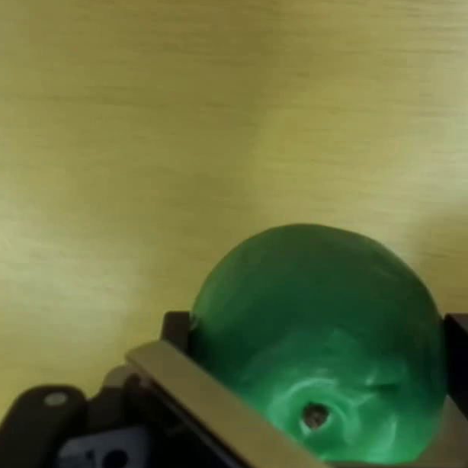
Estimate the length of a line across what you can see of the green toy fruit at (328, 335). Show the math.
Real size ≈ 6.9 cm
Edge pixels: (227, 253), (438, 424)
Apparent size = √((438 − 227)² + (424 − 253)²) = 272 px
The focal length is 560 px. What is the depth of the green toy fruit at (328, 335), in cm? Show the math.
Distance = focal length × real size / apparent size = 560 × 6.9 / 272 = 14.2 cm
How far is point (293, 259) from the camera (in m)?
0.141
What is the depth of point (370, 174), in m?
0.276
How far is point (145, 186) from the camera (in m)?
0.291
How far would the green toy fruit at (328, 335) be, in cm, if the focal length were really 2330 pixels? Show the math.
Distance = focal length × real size / apparent size = 2330 × 6.9 / 272 = 59.1 cm
